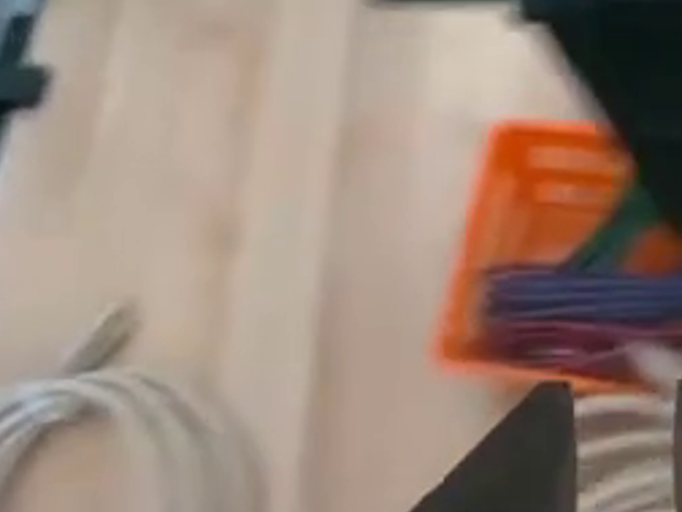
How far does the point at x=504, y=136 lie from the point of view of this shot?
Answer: 37.0 cm
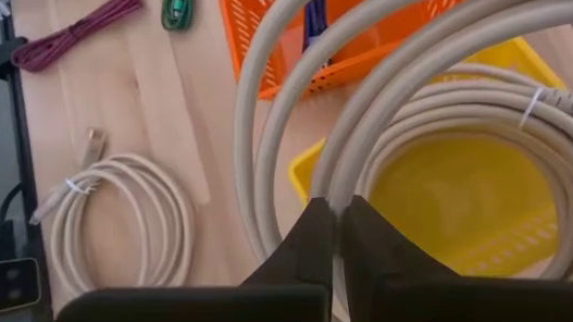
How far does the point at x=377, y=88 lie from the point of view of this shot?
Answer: 9.6 cm
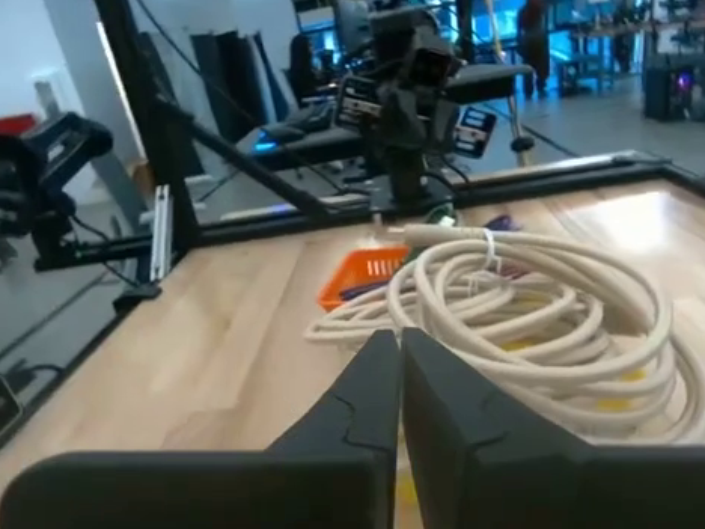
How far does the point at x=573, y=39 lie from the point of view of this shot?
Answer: 516.2 cm
